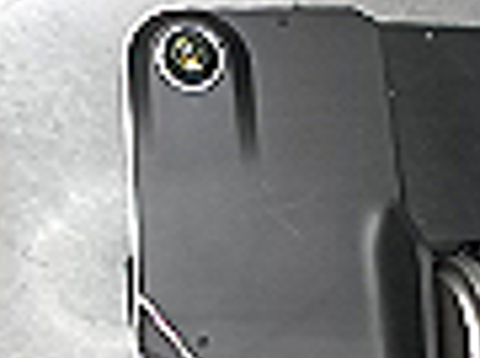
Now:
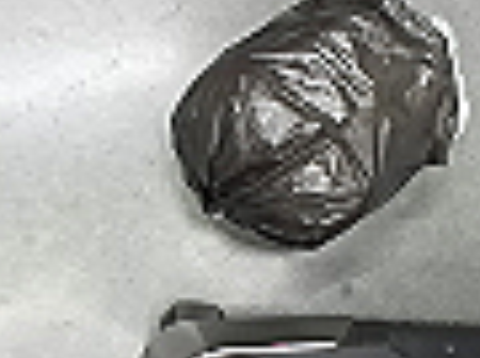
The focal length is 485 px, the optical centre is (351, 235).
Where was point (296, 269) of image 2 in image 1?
hidden
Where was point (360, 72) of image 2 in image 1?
out of view
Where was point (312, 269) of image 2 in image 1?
hidden
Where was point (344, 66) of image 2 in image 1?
out of view
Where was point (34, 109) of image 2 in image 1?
out of view
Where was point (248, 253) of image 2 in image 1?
hidden
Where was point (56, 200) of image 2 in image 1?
out of view
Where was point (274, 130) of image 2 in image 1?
out of view
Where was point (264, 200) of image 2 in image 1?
out of view
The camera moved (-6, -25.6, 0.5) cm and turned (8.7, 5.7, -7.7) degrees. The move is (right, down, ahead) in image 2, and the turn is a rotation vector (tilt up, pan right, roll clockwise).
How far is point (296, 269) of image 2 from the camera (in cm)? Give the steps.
Same point in image 1: hidden, so can't triangulate
Depth ~ 74.0 cm
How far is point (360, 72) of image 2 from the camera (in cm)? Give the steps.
Same point in image 1: out of view, so can't triangulate
Depth ~ 54.0 cm
